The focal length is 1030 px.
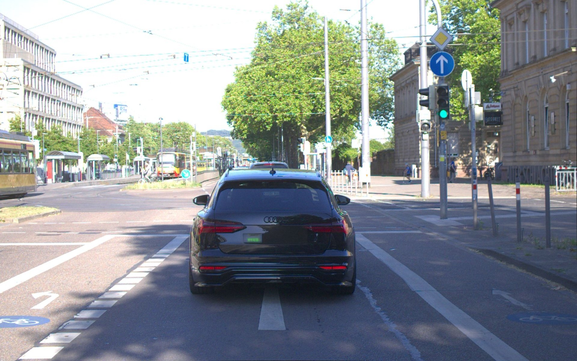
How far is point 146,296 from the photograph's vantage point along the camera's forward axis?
11.7 metres

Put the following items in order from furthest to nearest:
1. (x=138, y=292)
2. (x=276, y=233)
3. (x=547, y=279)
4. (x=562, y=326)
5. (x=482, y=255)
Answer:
(x=482, y=255)
(x=547, y=279)
(x=138, y=292)
(x=276, y=233)
(x=562, y=326)

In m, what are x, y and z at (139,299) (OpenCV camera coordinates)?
(-1.62, 1.34, 11.36)

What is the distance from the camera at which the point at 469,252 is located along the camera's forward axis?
17.1m

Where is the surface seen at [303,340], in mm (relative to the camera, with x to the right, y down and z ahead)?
(144, 1402, 8861)

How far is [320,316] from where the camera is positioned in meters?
10.3

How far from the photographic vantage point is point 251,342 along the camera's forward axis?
8823 mm

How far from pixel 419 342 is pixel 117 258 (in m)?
8.34

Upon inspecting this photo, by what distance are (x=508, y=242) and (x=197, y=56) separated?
22.0m

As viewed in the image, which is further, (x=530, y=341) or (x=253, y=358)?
(x=530, y=341)

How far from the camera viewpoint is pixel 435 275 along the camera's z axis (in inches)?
540

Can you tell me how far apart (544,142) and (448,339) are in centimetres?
4292

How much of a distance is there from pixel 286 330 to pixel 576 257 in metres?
6.58

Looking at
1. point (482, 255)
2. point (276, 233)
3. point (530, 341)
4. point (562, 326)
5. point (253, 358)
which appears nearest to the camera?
point (253, 358)

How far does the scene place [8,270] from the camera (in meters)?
14.4

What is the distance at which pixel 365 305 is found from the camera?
11130 mm

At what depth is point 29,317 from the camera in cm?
1020

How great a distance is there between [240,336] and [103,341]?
120 cm

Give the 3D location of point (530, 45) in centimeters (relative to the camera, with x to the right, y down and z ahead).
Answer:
(1253, -666, 5281)

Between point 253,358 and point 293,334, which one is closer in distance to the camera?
point 253,358

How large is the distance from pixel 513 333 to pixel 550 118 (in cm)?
4207

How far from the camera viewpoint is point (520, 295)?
1186cm

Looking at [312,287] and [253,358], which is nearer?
[253,358]
